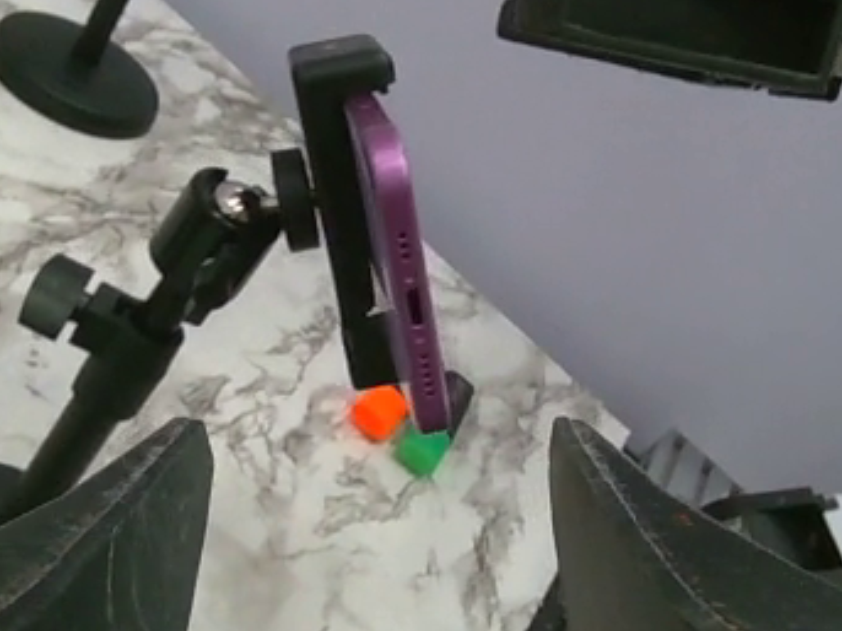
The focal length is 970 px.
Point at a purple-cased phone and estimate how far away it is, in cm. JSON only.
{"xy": [379, 148], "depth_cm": 18.9}
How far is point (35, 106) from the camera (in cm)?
58.1
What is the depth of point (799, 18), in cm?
24.7
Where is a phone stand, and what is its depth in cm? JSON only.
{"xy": [62, 67], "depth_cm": 60.4}
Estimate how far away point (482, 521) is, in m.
0.558
